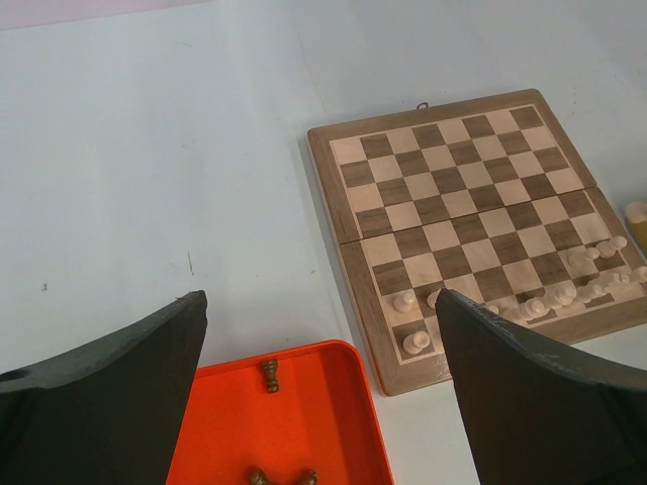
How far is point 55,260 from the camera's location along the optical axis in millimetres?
389

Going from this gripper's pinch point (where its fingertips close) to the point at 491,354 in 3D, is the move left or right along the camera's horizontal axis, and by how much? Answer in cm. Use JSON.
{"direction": "right", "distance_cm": 4.4}

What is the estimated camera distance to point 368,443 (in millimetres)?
332

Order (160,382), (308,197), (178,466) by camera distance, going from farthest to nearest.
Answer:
(308,197)
(178,466)
(160,382)

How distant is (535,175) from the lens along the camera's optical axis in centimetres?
42.2

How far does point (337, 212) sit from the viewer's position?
395 millimetres

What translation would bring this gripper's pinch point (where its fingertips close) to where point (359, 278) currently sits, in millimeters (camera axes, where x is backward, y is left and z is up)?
(-220, -32, -13)

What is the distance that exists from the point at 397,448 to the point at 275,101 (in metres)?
0.396

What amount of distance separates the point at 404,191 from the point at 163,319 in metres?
0.331

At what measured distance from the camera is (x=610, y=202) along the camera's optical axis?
1.453ft

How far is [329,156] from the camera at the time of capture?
1.387 ft

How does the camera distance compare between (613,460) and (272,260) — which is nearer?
(613,460)

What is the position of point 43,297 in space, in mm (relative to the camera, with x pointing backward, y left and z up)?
(-374, 271, -50)

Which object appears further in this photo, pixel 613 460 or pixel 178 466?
pixel 178 466

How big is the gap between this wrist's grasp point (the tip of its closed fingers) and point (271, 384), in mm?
223

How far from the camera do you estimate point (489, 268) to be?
37.8 cm

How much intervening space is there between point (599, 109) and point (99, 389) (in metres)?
0.608

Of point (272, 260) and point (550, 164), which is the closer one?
point (272, 260)

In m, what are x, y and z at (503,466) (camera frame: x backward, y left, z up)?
(-0.095, -0.043, -0.054)

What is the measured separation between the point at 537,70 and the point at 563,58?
4.8 centimetres

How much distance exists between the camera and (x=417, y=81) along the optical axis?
19.70 inches

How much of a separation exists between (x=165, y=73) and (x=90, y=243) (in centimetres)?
23.3

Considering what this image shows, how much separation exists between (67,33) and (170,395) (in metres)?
0.579

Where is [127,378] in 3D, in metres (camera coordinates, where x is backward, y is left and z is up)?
(-0.090, 0.046, -0.030)

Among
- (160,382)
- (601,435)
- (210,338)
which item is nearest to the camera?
(601,435)

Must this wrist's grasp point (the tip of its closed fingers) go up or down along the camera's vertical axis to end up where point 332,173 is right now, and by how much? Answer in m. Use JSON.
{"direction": "up", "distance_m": 0.093}

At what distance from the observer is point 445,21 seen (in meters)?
0.546
